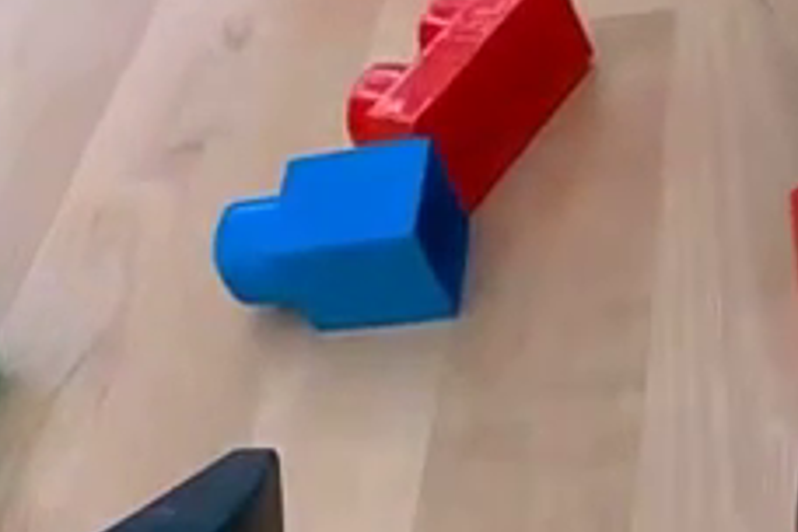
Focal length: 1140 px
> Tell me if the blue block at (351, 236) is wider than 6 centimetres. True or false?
false
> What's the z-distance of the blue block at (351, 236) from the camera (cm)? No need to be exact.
The depth is 26 centimetres.
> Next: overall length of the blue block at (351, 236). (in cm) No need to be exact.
Around 6 centimetres long.
